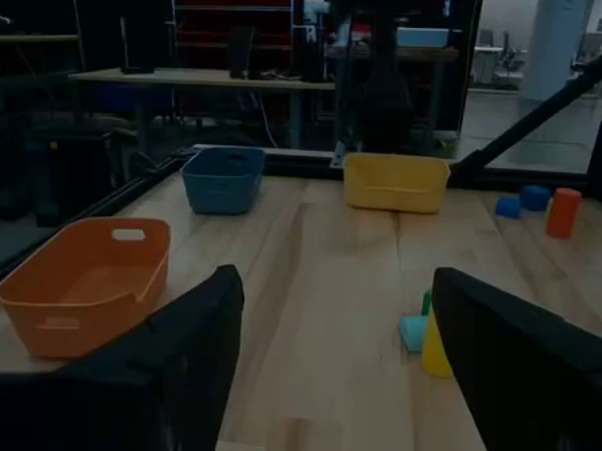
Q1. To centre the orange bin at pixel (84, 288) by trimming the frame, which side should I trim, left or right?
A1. right

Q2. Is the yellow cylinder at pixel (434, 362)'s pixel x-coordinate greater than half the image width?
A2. yes

